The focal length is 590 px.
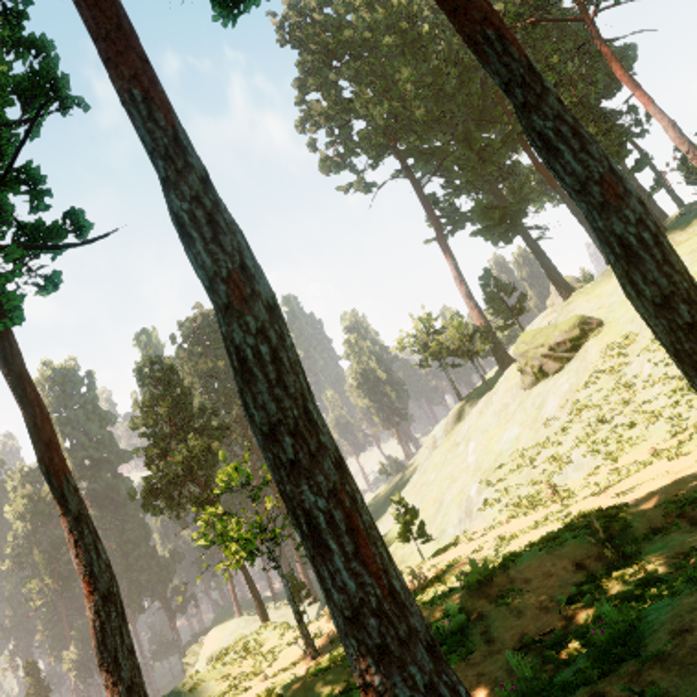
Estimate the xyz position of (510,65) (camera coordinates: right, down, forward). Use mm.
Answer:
(1805, -3246, 6612)

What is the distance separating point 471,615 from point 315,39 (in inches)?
2505

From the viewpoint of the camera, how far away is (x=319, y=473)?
606 cm

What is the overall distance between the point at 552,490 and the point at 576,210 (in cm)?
3811

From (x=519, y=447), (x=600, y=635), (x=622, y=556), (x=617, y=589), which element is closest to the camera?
(x=600, y=635)

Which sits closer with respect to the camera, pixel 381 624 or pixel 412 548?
pixel 381 624

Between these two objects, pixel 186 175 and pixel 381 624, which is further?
pixel 186 175

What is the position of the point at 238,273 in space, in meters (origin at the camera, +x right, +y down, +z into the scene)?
(-1.25, -0.87, 6.40)

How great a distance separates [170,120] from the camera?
21.6 feet

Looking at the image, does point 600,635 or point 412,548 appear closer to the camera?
point 600,635

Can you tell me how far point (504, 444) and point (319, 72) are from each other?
143ft

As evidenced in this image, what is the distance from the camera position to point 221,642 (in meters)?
72.2

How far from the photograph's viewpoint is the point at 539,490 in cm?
3159

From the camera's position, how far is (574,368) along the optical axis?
39.1 meters

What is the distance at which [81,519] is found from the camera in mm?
10600

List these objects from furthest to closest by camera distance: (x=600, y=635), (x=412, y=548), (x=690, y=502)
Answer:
1. (x=412, y=548)
2. (x=690, y=502)
3. (x=600, y=635)

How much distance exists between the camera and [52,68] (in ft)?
46.0

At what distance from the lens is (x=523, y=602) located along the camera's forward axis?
39.8 ft

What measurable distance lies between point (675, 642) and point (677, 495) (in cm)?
775

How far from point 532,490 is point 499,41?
1183 inches

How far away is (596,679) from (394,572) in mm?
2277

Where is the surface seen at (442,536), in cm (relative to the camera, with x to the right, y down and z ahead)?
(535, 1111, 3930)

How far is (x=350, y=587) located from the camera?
5885mm
